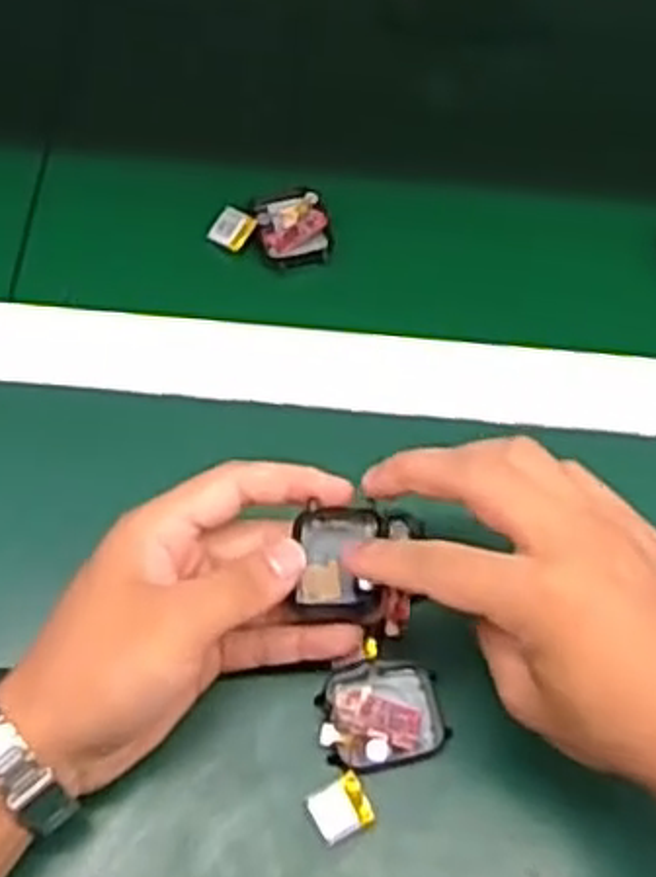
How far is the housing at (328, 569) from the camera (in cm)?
43.6
